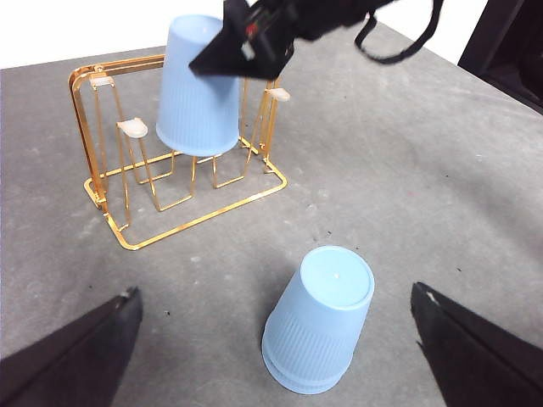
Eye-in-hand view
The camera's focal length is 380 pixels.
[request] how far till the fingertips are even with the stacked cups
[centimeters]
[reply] Around 12.8 cm forward.
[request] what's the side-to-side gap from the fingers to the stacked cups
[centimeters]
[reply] That's 3.0 cm to the right.
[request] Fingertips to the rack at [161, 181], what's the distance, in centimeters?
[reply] About 41.1 cm from the rack.
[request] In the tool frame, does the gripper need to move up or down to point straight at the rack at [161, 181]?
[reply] Move the gripper down.
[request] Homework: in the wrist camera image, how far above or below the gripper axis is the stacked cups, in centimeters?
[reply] Looks like 10.4 cm down.
